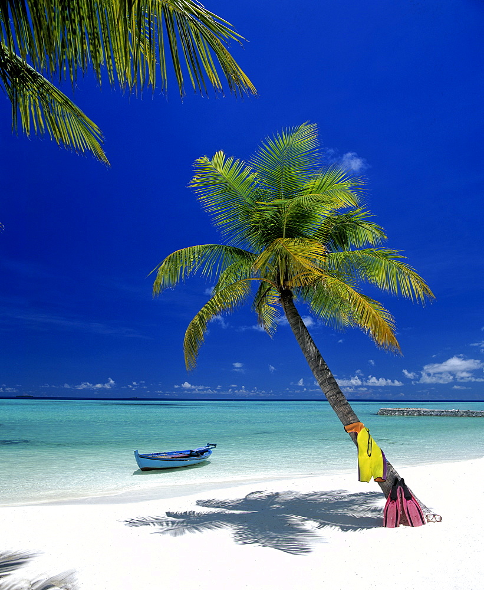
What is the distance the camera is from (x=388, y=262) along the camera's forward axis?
6684 mm

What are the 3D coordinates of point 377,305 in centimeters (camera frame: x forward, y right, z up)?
(668, 221, -17)

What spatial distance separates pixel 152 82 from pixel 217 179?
378 cm

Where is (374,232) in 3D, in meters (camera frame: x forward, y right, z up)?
(7.52, 2.42, 1.15)

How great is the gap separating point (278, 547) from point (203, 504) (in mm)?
3274

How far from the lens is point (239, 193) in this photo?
7.12 m

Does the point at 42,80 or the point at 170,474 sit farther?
the point at 170,474

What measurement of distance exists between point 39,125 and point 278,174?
3.83 meters

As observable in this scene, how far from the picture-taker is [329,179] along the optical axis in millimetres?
6758

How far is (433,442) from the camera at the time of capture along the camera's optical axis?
70.3 feet

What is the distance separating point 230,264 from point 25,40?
498cm

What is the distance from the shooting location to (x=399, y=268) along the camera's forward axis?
6609 mm

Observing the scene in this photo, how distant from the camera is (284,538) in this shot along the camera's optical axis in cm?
587

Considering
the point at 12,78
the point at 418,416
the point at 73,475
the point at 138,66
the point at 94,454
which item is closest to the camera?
the point at 138,66

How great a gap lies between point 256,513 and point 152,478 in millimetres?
6237

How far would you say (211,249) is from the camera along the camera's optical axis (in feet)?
24.6

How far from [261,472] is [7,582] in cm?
1007

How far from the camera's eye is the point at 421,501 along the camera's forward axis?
7477mm

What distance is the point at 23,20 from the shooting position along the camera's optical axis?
295cm

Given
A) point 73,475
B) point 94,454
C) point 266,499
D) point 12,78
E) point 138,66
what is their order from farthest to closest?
point 94,454
point 73,475
point 266,499
point 12,78
point 138,66

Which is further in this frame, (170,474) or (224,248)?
(170,474)

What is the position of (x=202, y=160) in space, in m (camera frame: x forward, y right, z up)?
(7.11, -0.68, 2.32)

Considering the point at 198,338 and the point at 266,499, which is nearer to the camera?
the point at 198,338
